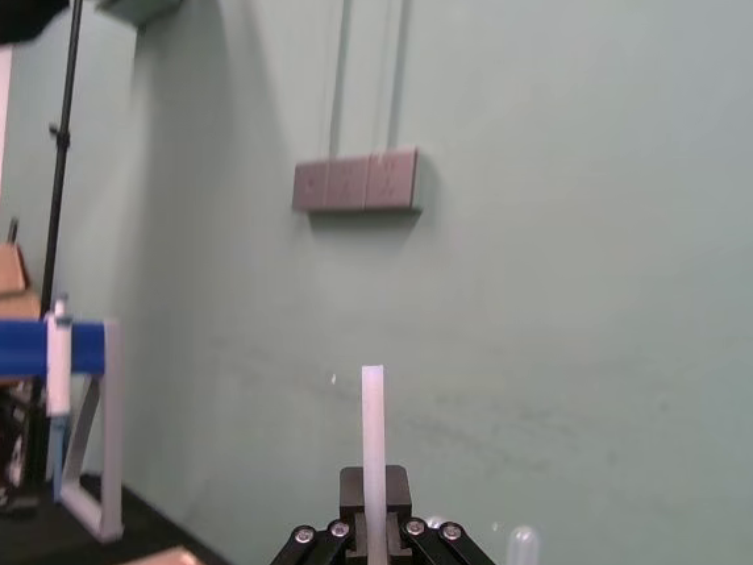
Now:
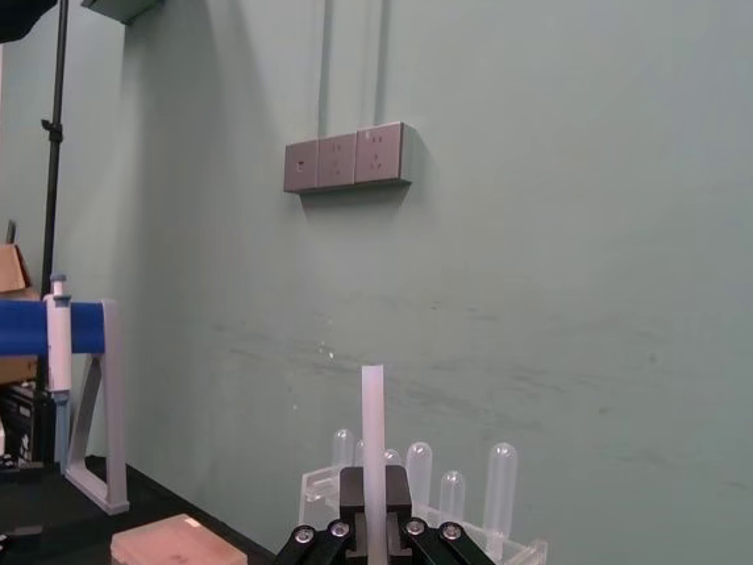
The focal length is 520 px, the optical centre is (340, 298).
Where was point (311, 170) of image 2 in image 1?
[321, 191]
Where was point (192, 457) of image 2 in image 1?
[187, 473]
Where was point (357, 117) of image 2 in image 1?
[370, 139]
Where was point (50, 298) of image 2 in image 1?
[51, 318]
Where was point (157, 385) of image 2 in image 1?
[154, 396]
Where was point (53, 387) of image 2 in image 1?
[50, 410]
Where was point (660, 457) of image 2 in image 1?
[670, 509]
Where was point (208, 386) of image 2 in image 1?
[206, 402]
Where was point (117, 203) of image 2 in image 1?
[122, 210]
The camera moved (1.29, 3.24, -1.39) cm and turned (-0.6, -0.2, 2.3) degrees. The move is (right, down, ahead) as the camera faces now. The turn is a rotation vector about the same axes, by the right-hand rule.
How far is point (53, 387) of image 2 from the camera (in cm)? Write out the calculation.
Match in image 1: (50, 410)
Lens distortion: small
Corrected for the turn = (50, 410) rotated by (0.6, 0.2, -2.3) degrees = (58, 416)
Shift in y = 416 - 387 = 29 px
Pixels from centre = 416 - 298 = 118 px
Depth = (focal length * move down - pixels from centre * move ahead) / shift = (520 * 3.24 - 118 * (-1.39)) / 29 = (1684.8 - (-164.02)) / 29 = 1848.82 / 29 = 63.8 cm
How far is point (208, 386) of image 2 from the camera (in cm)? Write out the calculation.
Match in image 1: (206, 402)
Lens distortion: small
Corrected for the turn = (206, 402) rotated by (0.6, 0.2, -2.3) degrees = (212, 401)
Shift in y = 401 - 386 = 15 px
Pixels from centre = 401 - 298 = 103 px
Depth = (focal length * move down - pixels from centre * move ahead) / shift = (520 * 3.24 - 103 * (-1.39)) / 15 = (1684.8 - (-143.17)) / 15 = 1827.97 / 15 = 121.9 cm
